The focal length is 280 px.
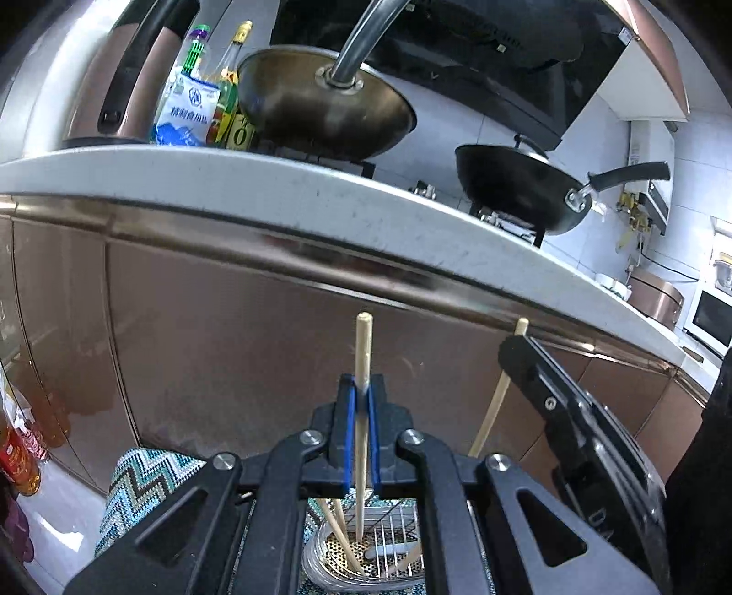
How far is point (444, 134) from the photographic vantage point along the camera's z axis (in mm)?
662

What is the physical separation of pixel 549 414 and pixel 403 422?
6.7cm

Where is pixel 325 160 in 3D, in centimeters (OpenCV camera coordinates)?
(-6.6, -26.7, 46.0)

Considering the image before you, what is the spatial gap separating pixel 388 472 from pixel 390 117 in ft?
1.421

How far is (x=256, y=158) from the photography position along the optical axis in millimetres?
160

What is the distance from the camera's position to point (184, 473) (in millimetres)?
243

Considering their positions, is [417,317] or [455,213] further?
[417,317]

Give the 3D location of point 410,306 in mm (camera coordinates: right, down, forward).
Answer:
(38, -1, 217)

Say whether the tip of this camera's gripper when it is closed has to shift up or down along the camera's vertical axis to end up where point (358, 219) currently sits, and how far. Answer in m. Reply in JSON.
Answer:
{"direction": "up", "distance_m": 0.094}

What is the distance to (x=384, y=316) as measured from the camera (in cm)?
21.9

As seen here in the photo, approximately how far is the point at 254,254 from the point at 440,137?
0.715 metres

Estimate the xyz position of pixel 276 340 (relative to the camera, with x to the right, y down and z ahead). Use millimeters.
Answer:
(-70, 27, 219)

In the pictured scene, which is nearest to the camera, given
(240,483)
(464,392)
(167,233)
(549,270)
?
(240,483)

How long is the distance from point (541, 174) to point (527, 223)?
0.387 ft

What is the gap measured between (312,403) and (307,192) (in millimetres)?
183

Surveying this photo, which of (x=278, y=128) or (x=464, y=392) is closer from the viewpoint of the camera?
(x=464, y=392)

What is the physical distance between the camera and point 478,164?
442mm

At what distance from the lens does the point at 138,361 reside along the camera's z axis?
0.217 metres

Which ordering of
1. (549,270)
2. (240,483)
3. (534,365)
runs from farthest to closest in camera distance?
(549,270)
(534,365)
(240,483)

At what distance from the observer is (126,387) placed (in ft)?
0.751

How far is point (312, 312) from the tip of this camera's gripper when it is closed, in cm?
9.5

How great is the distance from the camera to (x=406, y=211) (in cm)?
18.3

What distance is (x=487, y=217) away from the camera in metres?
0.512

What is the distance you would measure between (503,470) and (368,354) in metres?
0.077

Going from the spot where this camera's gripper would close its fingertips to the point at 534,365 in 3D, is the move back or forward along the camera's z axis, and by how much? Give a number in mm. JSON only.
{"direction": "back", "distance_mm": 20}

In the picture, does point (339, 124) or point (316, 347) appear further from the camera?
point (339, 124)

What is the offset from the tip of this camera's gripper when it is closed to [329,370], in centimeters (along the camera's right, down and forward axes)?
(-2.8, 1.8, 10.5)
